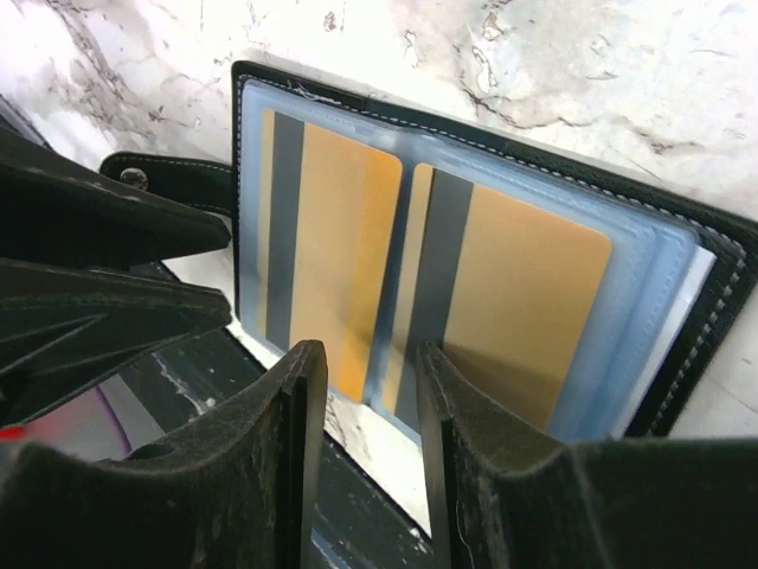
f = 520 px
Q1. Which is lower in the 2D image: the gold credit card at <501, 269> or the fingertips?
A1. In the 2D image, the fingertips appear lower than the gold credit card at <501, 269>.

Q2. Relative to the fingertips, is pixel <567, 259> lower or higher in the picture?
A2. Pixel <567, 259> is higher in the picture.

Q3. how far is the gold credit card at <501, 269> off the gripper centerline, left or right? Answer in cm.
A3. Estimate: 3.3 centimetres to the right.

